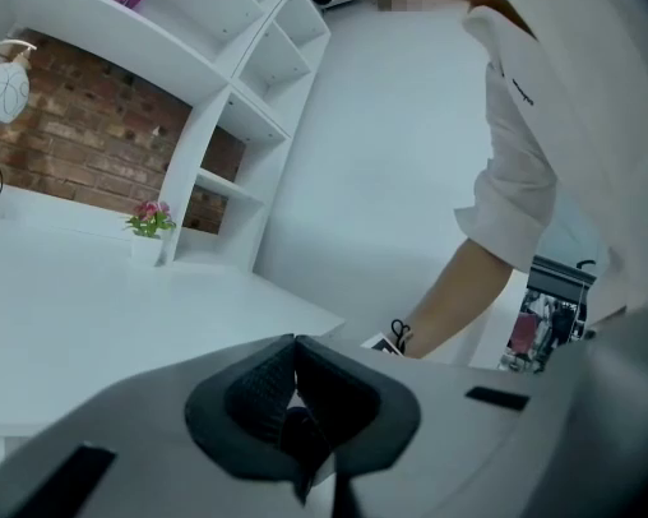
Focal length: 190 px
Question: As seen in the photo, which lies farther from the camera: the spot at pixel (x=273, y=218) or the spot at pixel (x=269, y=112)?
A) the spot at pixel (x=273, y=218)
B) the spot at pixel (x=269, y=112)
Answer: A

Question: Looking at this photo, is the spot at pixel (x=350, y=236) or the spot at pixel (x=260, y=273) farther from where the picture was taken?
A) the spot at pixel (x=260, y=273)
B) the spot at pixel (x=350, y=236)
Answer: A

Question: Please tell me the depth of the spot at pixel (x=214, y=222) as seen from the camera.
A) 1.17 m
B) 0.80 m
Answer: B

